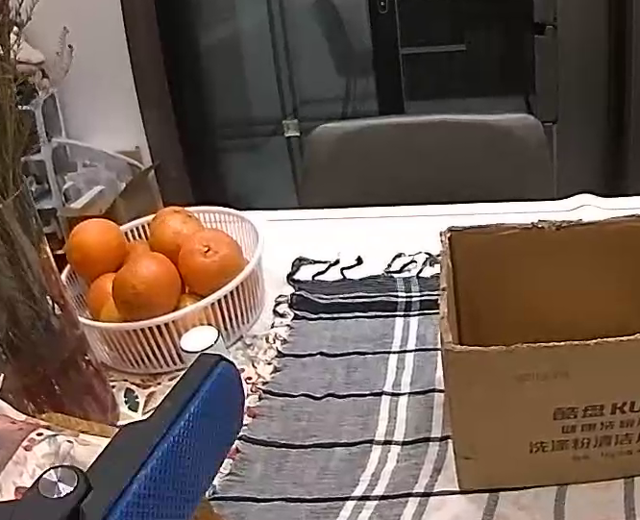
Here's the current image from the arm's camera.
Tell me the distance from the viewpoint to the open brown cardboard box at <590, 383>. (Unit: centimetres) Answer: 33.3 cm
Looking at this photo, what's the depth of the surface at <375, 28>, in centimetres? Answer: 161.5 cm
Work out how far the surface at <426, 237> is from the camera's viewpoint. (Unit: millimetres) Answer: 761 mm
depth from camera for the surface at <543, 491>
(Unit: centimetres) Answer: 39.9 cm
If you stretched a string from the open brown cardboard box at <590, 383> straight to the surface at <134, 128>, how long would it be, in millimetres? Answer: 1806 mm
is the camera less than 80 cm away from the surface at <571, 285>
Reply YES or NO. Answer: YES
